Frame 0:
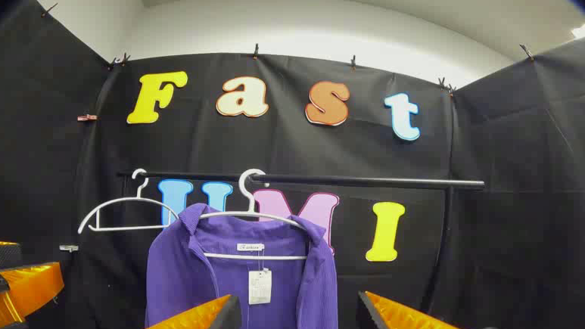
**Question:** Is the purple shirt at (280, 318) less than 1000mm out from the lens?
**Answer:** Yes.

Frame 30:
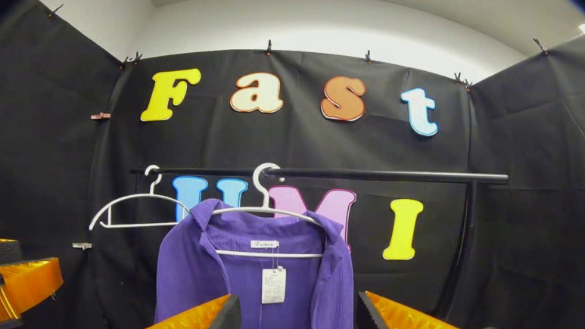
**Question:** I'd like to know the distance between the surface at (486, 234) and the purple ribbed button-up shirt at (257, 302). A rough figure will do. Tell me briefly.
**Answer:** roughly 1036mm

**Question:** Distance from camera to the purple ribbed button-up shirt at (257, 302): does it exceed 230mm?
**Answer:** Yes.

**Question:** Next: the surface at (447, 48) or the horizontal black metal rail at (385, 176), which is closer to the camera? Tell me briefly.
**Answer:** The horizontal black metal rail at (385, 176), it seems.

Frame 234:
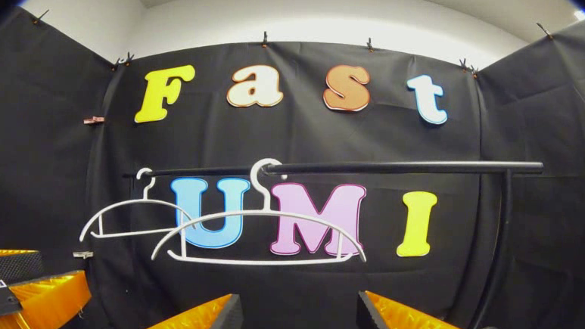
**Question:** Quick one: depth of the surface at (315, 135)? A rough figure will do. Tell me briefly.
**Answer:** Maybe 931mm.

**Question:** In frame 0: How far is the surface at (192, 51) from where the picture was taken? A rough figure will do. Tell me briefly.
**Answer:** Depth: 1114mm.

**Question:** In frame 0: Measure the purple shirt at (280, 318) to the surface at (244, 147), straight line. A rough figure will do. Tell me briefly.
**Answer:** Estimated: 754mm.

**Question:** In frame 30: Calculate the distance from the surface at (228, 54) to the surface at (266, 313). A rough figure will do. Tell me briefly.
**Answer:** Looks like 1225mm.

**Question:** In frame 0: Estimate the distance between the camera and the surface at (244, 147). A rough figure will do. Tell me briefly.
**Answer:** 1005mm from the camera.

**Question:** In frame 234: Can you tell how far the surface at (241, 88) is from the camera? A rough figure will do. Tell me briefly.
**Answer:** Looks like 975mm.

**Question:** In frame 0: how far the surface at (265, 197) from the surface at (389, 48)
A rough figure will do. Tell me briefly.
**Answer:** Approximately 1228mm.

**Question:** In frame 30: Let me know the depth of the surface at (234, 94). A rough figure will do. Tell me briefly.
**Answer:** 1039mm, roughly.

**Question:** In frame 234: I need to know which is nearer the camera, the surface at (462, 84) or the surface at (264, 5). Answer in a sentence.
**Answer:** The surface at (462, 84) is closest.

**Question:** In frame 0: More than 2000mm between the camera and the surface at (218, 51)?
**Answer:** No.

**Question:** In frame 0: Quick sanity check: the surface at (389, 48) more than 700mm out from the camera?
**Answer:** Yes.

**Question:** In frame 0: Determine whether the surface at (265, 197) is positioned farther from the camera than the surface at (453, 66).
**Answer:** No.

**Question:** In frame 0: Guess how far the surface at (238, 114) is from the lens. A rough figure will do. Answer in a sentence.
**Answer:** The surface at (238, 114) sits about 1031mm away.

